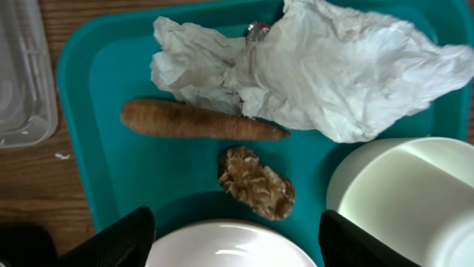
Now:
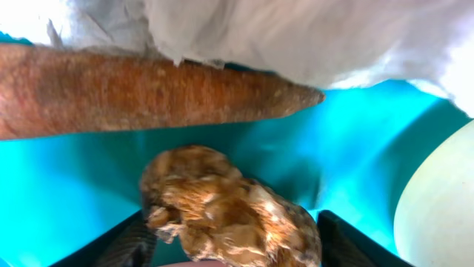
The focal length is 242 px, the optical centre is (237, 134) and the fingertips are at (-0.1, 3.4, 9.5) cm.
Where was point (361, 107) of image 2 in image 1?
[307, 141]
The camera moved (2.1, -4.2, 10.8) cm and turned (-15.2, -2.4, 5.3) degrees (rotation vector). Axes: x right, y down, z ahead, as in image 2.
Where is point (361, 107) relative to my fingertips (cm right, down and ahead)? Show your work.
Same point in image 1: (307, 141)
Lens distortion: small
Without the rotation = (307, 141) rotated by (15.2, 2.4, -5.3) degrees = (318, 68)
Parallax in x = 318 - 361 = -43 px
Pixels from centre = 318 - 237 = 81 px
Depth = (focal length · move right - pixels from centre · move ahead) / parallax = (242 · 2.1 - 81 · 10.8) / (-43) = (508.2 - 874.8) / (-43) = -366.6 / (-43) = 8.5 cm
Right of the camera = (x - centre x) · depth / focal length = (361 - 237) · 8.5 / 242 = 4.4 cm
Down from the camera = (y - centre y) · depth / focal length = (107 - 134) · 8.5 / 242 = -0.9 cm
From the fingertips = (right, down, depth) - fingertips = (4.4, -0.9, 8.5) - (-0.1, 3.4, 9.5) = (4.5, -4.3, -1.0) cm
If I closed now, would that point be between the fingertips? no
